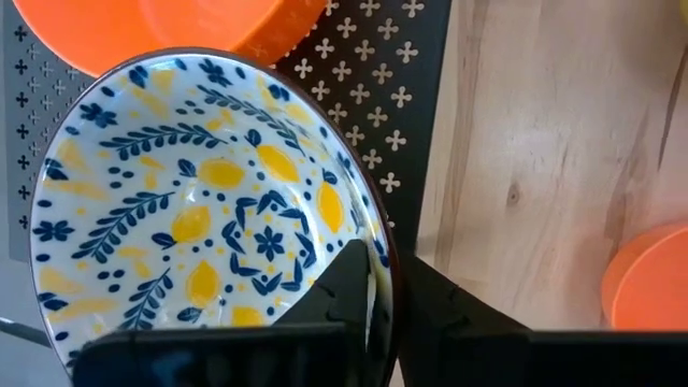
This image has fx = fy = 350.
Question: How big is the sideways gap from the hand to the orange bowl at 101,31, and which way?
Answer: 98 millimeters left

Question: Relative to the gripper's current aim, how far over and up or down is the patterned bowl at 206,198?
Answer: 67 millimeters left; 7 millimeters up

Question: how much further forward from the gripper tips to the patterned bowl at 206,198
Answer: approx. 35 millimeters

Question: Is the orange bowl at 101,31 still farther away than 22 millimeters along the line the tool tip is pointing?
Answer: yes

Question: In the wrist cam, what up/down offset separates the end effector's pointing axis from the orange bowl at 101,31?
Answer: 69 millimeters up

